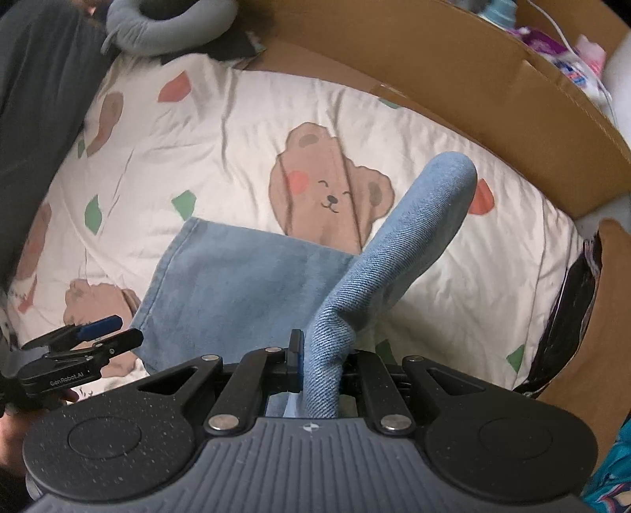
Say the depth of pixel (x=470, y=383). 6.9 centimetres
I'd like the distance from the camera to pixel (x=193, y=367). 8.2 centimetres
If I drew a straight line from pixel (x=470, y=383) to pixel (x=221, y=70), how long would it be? 62.1 centimetres
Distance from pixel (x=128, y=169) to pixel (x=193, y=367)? 52.8 centimetres
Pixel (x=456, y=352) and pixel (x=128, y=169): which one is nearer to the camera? pixel (x=456, y=352)
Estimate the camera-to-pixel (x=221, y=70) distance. 46.3 centimetres
